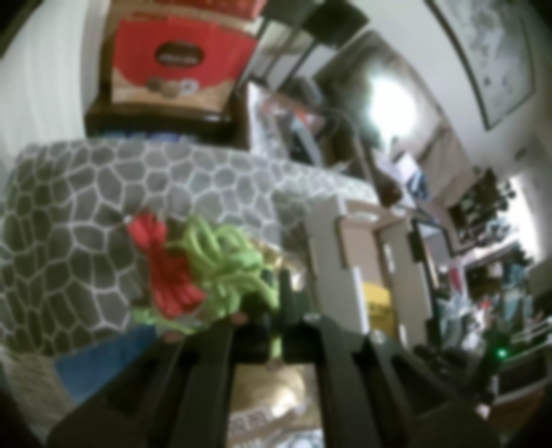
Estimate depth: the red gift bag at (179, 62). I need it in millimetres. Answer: 348 millimetres
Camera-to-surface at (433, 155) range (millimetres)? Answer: 1052 millimetres
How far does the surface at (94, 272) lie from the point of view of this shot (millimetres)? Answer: 127 millimetres
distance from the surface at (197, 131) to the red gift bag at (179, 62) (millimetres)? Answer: 235 millimetres
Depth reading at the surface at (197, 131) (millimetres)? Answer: 562 millimetres
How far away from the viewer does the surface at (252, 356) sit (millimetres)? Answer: 66 millimetres
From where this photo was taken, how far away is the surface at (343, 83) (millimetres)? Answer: 783 millimetres
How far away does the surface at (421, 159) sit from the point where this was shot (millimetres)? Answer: 1109 millimetres
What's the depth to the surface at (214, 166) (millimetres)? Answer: 228 millimetres
